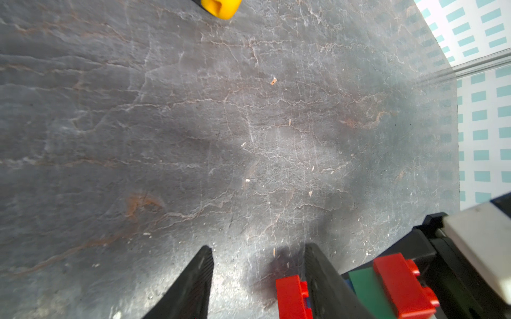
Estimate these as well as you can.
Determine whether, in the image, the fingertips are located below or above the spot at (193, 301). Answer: The fingertips appear above the spot at (193, 301) in the image.
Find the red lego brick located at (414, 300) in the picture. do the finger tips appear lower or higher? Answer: The finger tips are higher in the picture.
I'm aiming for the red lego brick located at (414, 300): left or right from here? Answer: That's right.
